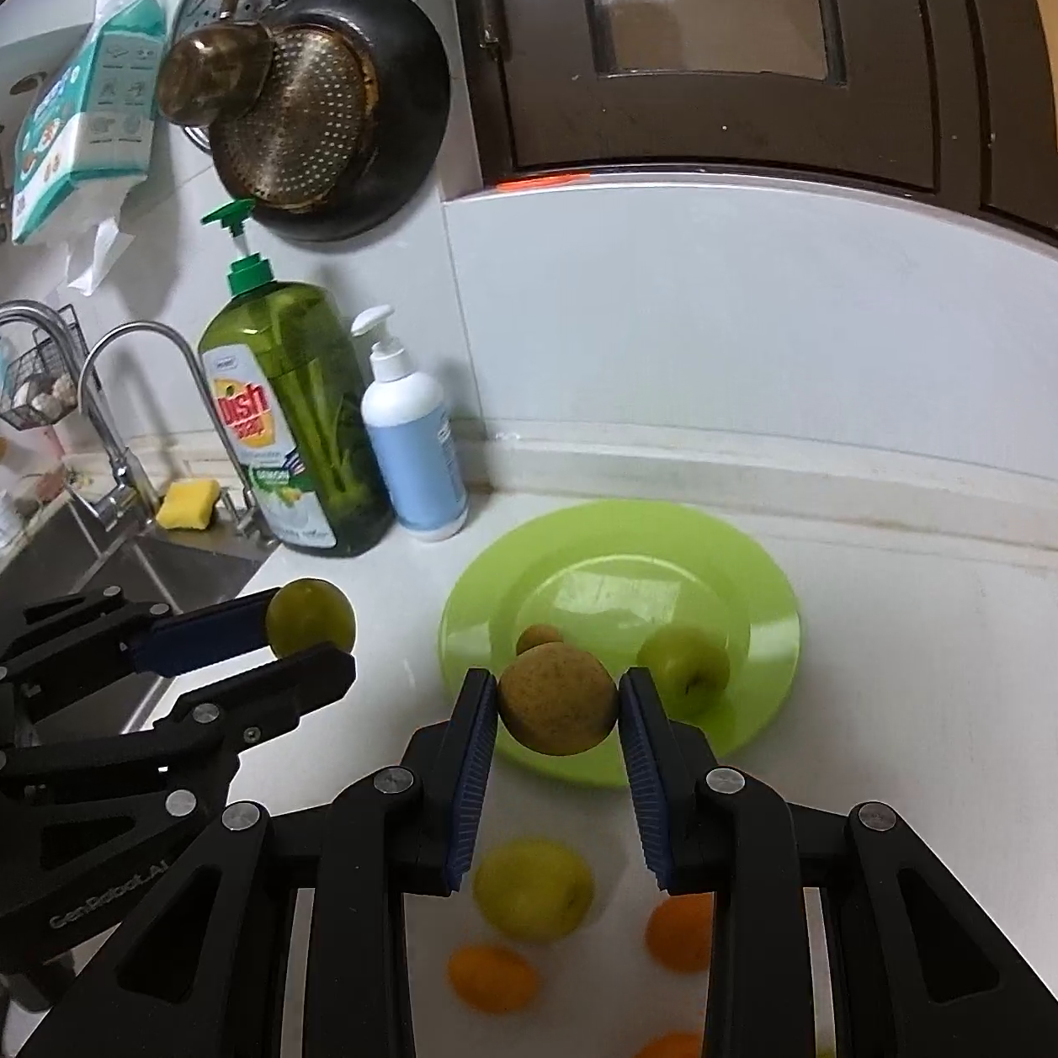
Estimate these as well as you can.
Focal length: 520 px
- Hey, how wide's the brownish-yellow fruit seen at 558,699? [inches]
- 1.1 in
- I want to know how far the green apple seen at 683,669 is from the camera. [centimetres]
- 24.5 cm
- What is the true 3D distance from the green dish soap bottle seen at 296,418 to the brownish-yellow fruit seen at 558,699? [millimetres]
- 307 mm
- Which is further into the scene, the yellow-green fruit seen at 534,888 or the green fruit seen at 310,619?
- the yellow-green fruit
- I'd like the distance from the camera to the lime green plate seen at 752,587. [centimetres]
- 31.9 cm
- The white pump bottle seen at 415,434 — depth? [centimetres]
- 34.9 cm
